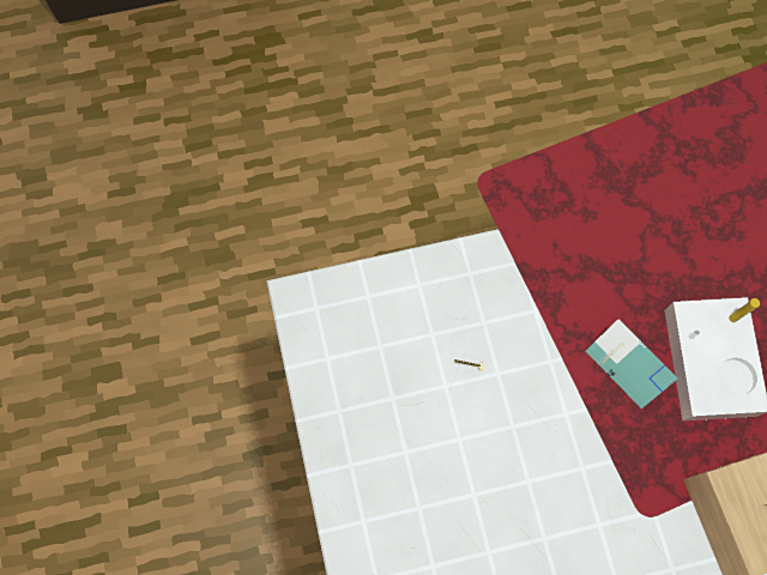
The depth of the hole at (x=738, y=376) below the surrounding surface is 11 millimetres.
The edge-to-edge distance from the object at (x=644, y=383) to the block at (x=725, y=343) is 15 millimetres.
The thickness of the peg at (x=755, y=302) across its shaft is 9 millimetres.
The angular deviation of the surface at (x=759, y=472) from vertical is 90 degrees.
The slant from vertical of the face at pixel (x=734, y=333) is 90 degrees.
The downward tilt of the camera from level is 72 degrees.
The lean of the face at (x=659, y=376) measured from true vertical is 33 degrees.
